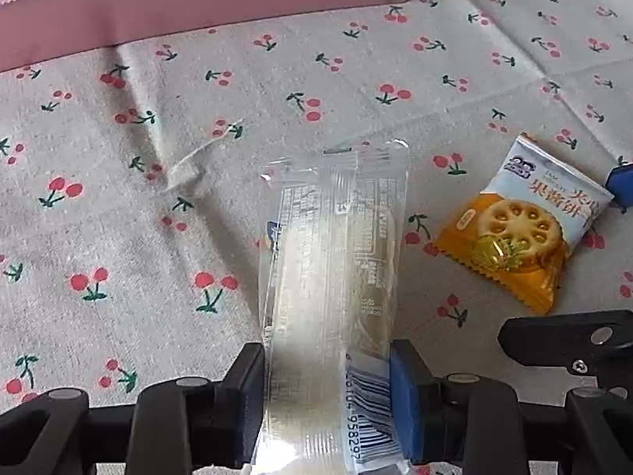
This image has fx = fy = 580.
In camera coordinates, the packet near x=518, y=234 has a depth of 20.8 cm.
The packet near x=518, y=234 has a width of 4.2 cm.
